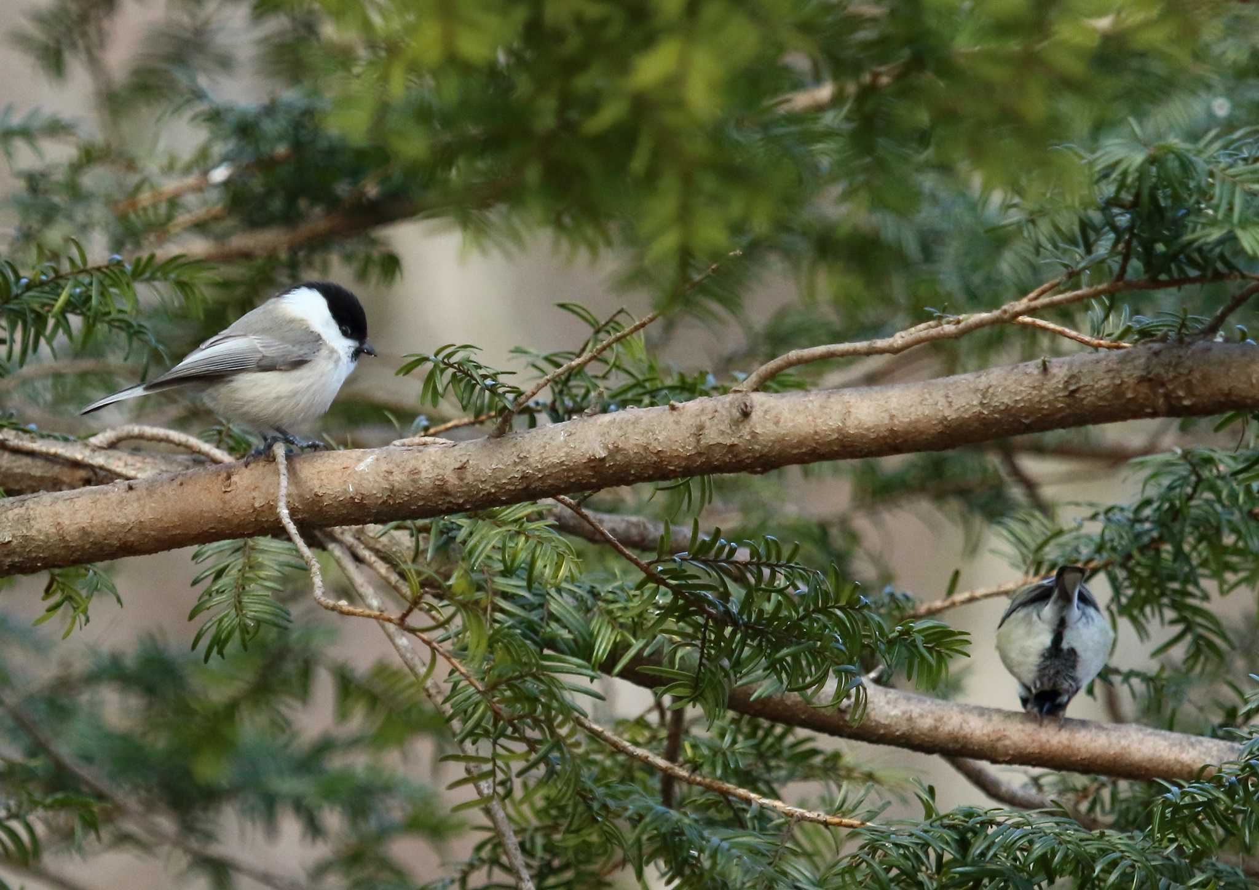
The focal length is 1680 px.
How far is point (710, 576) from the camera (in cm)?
57.4
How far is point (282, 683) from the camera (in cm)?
85.0
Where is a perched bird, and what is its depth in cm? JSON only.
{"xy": [273, 361], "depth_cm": 74.3}
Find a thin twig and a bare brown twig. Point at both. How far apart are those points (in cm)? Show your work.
Thin twig: at (713, 783), depth: about 57.9 cm
Bare brown twig: at (964, 325), depth: about 54.8 cm
Difference across the image: about 17.6 cm
Depth difference = 57.9 - 54.8 = 3.1 cm
Distance = sqrt(difference across the image^2 + depth difference^2) = sqrt(17.6^2 + 3.1^2) = 17.9 cm
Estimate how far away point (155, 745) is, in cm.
90.3
